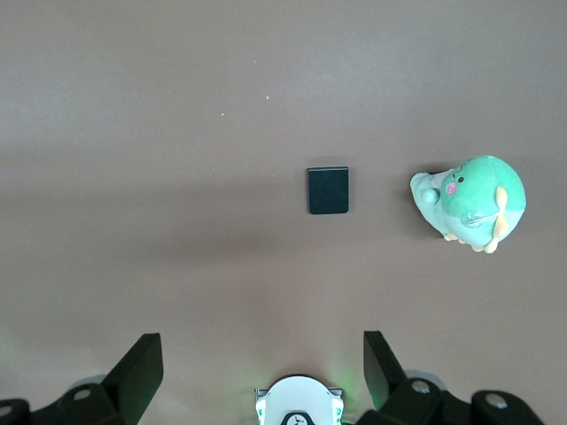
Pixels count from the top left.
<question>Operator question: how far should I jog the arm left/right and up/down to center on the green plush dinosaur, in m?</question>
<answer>right by 0.255 m / up by 0.043 m</answer>
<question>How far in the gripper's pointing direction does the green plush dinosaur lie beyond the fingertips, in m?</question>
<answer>0.289 m</answer>
